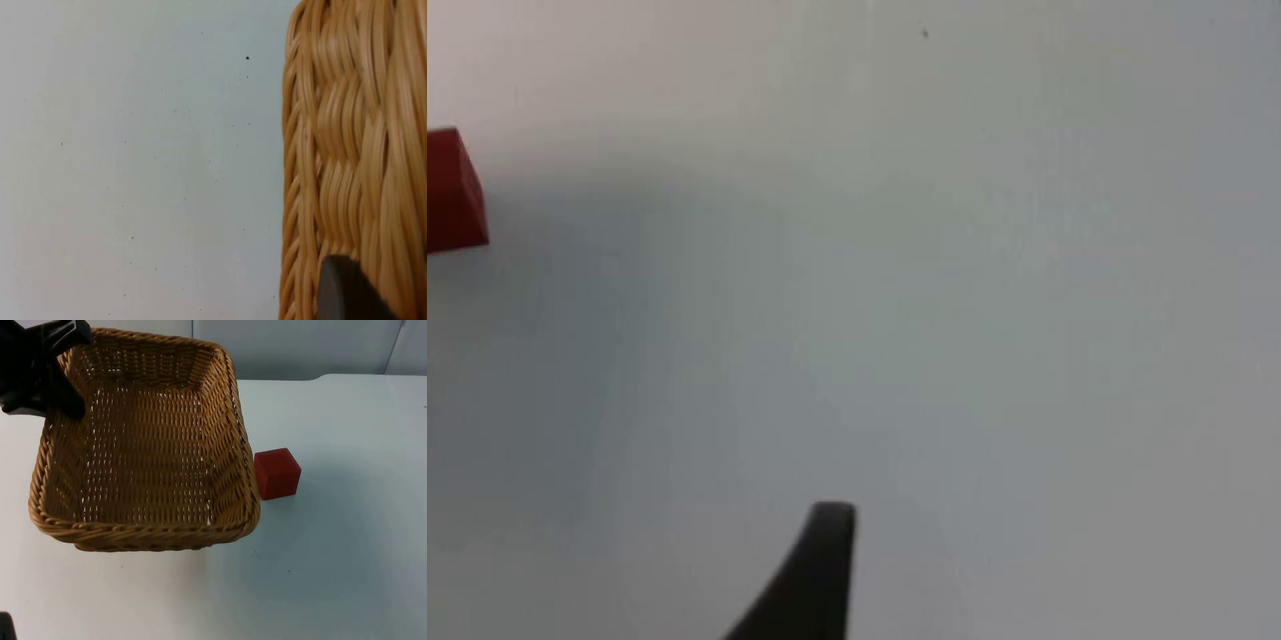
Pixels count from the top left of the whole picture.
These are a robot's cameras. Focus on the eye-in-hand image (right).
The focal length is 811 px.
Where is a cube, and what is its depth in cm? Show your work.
Position in the image: (454, 191)
Edges: (458, 131), (458, 248)
Size in pixels = 248 - 131 = 117 px
Physical size ≈ 6.3 cm
Distance = focal length × physical size / size in pixels = 811 × 6.3 / 117 = 43.7 cm
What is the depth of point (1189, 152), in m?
0.54
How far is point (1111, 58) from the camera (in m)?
0.59
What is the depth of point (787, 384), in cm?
42.1
